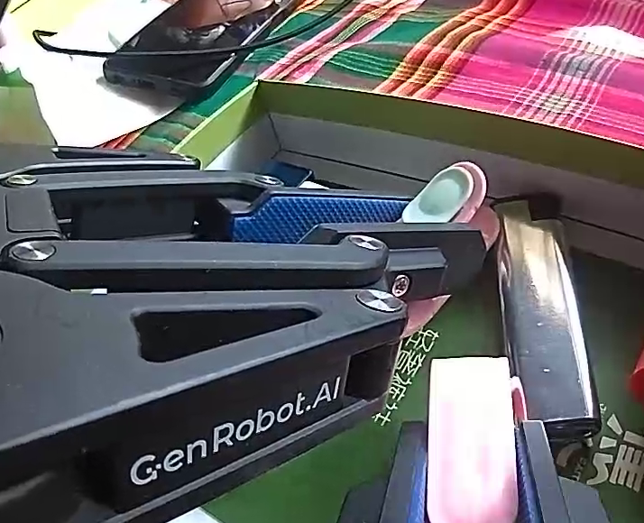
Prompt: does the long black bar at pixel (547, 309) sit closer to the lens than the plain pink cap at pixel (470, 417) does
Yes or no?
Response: no

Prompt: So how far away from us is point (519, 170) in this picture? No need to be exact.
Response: roughly 0.16 m

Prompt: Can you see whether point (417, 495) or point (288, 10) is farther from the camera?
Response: point (288, 10)

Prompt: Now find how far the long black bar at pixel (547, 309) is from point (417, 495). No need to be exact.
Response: roughly 0.07 m

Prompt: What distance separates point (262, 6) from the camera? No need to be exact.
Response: roughly 0.33 m

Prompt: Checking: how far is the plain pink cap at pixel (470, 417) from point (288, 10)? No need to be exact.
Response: roughly 0.31 m

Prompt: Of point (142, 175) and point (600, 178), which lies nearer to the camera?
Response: point (142, 175)

